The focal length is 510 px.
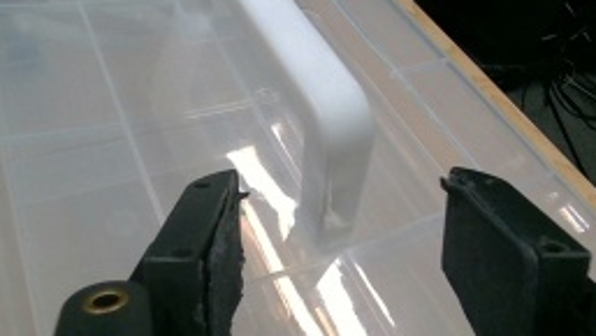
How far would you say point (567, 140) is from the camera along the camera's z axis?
1.555 metres

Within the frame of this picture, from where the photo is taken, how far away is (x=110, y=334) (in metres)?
0.059

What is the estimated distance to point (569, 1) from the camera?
4.938ft

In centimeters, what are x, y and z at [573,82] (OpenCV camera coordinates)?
(97.8, -30.4, 177.0)

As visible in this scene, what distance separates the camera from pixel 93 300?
2.59 inches

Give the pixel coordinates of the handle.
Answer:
(277, 33)

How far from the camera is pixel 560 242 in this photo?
7.3cm

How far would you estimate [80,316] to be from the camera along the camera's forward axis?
0.206 feet

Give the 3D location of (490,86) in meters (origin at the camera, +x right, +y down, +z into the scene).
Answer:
(0.201, -0.084, 0.523)

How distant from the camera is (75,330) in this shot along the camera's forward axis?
2.38 inches

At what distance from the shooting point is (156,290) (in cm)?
7.1
